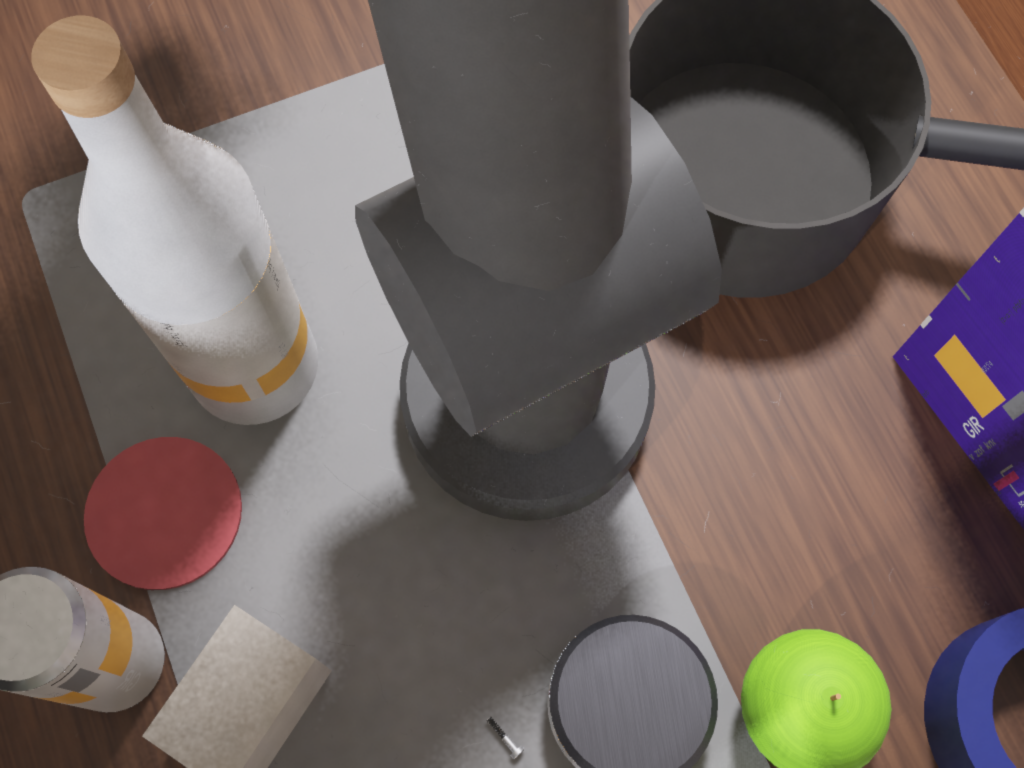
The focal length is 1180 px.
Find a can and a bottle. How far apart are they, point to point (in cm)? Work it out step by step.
Can: pixel (632, 696), depth ≈ 58.8 cm
Bottle: pixel (178, 234), depth ≈ 47.7 cm
Gap in the image plane ≈ 29.2 cm
Depth gap = 58.8 − 47.7 = 11.1 cm
Distance = √(gap in the image plane² + depth gap²) = √(29.2² + 11.1²) = 31.2 cm
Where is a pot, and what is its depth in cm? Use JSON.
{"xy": [795, 125], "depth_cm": 73.7}
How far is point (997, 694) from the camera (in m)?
0.626
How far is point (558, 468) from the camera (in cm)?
62.7
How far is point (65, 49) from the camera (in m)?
0.400
